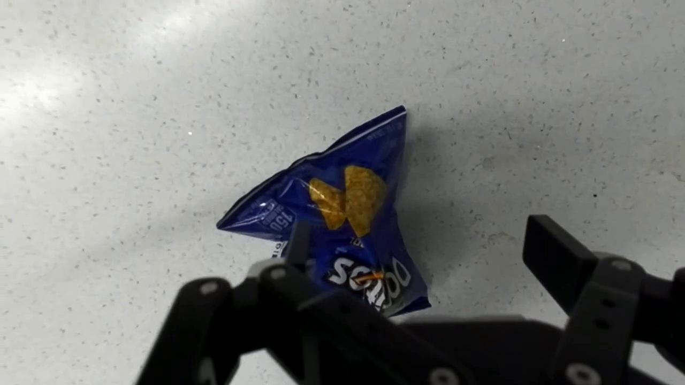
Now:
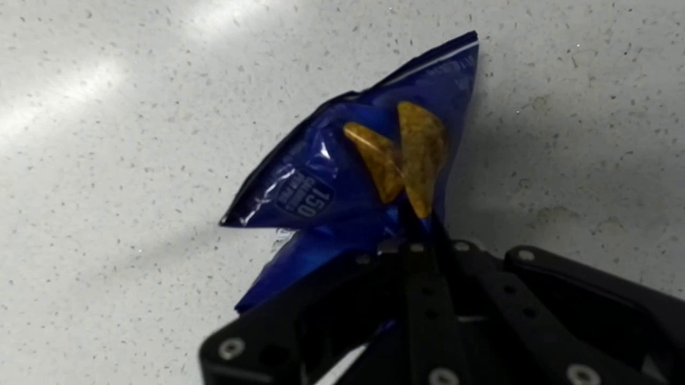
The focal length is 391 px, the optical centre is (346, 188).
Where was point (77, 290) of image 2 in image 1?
[129, 312]
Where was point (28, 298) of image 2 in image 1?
[84, 320]
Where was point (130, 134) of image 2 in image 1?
[183, 187]
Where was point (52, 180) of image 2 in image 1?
[113, 224]
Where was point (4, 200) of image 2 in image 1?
[69, 241]
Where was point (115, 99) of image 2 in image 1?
[173, 161]
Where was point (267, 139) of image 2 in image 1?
hidden
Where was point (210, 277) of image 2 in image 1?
hidden
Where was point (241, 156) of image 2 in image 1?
hidden
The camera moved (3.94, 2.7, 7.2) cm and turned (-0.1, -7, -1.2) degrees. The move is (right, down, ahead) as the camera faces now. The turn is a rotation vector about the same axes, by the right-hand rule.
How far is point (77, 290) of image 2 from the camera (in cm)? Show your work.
Same point in image 1: (129, 312)
Lens distortion: small
Corrected for the turn = (129, 312) rotated by (0.1, 7, 1.2) degrees = (186, 300)
Parallax in x = 186 − 77 = 109 px
Pixels from centre = 186 − 346 = -160 px
Depth = (focal length × move right − pixels from centre × move ahead) / parallax = (391 × 3.94 − (-160) × 7.2) / 109 = (1540.54 − (-1152)) / 109 = 2692.54 / 109 = 24.7 cm
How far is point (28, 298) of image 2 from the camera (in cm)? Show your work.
Same point in image 1: (84, 320)
Lens distortion: small
Corrected for the turn = (84, 320) rotated by (0.1, 7, 1.2) degrees = (146, 305)
Parallax in x = 146 − 28 = 118 px
Pixels from centre = 146 − 346 = -200 px
Depth = (focal length × move right − pixels from centre × move ahead) / parallax = (391 × 3.94 − (-200) × 7.2) / 118 = (1540.54 − (-1440)) / 118 = 2980.54 / 118 = 25.3 cm
